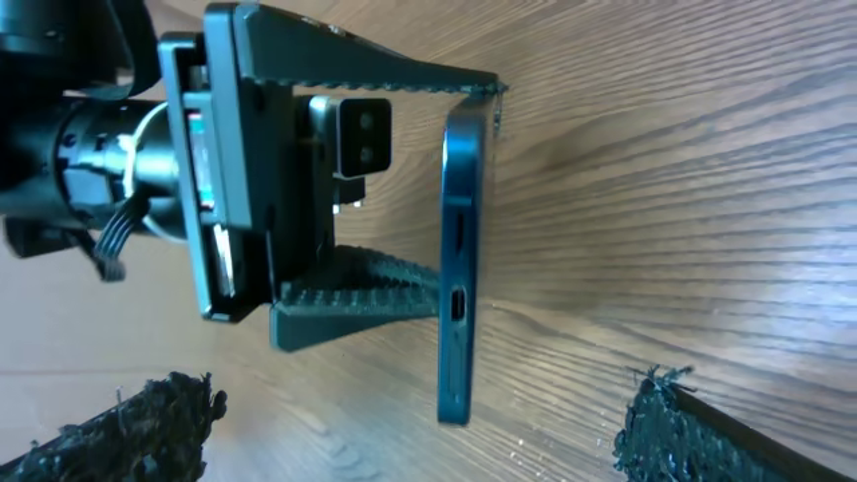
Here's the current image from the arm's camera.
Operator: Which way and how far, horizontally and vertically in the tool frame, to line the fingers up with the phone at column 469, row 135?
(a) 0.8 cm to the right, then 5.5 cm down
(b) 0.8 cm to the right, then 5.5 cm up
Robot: (b)
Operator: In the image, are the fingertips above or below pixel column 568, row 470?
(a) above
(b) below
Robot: (a)
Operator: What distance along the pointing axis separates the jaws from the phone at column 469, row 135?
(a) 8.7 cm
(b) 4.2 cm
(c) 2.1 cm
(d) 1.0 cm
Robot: (d)
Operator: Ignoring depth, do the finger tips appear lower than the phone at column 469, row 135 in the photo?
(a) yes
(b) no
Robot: (a)
